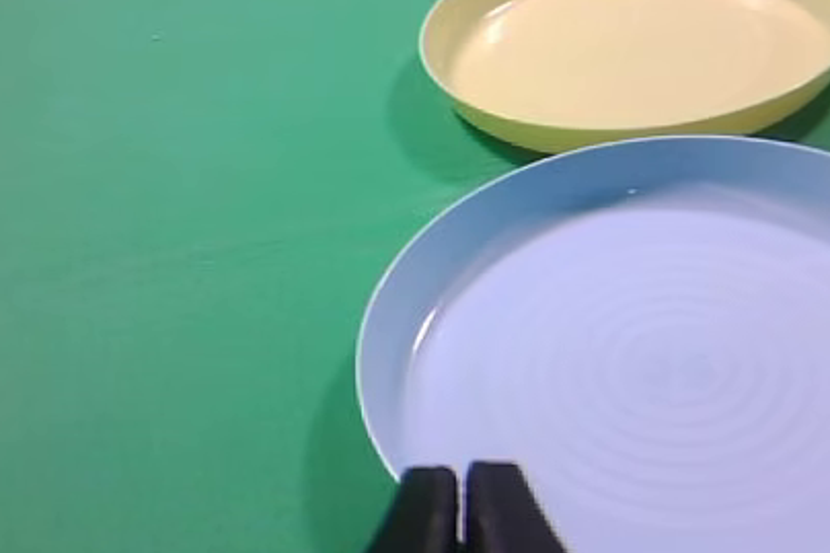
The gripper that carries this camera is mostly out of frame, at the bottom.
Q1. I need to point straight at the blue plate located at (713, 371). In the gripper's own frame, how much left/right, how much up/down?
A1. right 8 centimeters, down 7 centimeters

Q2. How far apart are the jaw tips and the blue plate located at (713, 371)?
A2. 22 centimeters

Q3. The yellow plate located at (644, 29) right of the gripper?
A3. yep

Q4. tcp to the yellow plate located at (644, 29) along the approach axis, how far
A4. 41 centimeters

